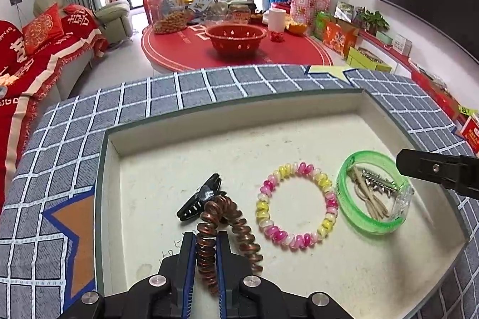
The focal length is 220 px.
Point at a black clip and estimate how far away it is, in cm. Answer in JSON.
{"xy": [193, 207], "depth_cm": 15.0}
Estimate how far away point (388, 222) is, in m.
0.13
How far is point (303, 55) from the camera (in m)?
0.58
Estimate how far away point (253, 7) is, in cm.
83.5
